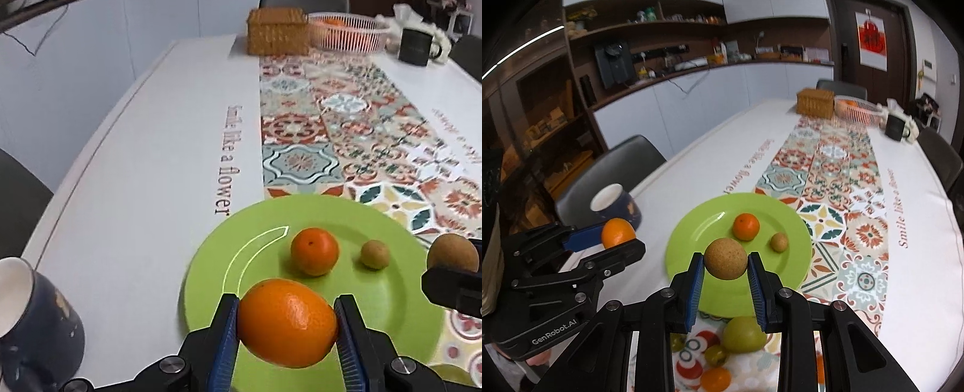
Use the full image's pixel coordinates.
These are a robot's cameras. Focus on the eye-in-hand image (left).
- camera range to the big orange at (x=288, y=322): 0.097 m
- pixel (x=427, y=236) depth (from camera): 0.305 m
- depth excess of pixel (x=351, y=44) over pixel (x=159, y=217): 0.424 m
- nearer the camera, pixel (x=58, y=37) or pixel (x=112, y=365): pixel (x=112, y=365)
- pixel (x=156, y=243) camera range: 0.332 m
- pixel (x=52, y=310) camera distance: 0.205 m
- pixel (x=351, y=44) → the big orange at (x=288, y=322) length: 0.864 m
